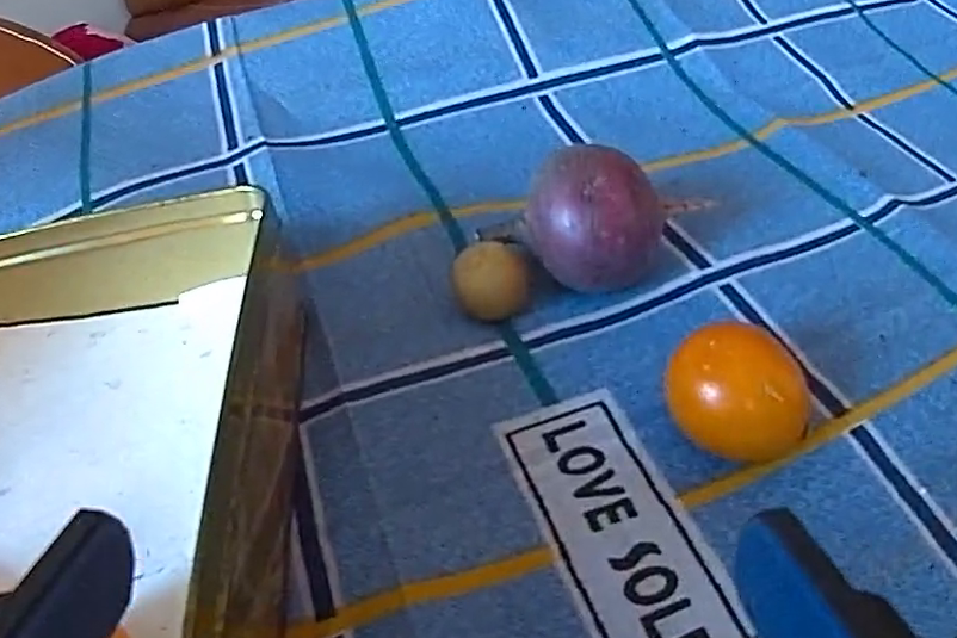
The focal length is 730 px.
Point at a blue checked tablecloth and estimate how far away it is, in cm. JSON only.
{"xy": [871, 115], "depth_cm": 32.3}
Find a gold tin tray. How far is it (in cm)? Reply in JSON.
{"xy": [227, 448], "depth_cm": 15.4}
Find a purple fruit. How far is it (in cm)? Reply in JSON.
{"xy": [593, 236], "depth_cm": 22.7}
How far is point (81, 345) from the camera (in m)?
0.261
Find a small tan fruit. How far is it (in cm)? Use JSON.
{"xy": [492, 282], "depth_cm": 23.9}
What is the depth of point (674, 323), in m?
0.232
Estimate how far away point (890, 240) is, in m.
0.244
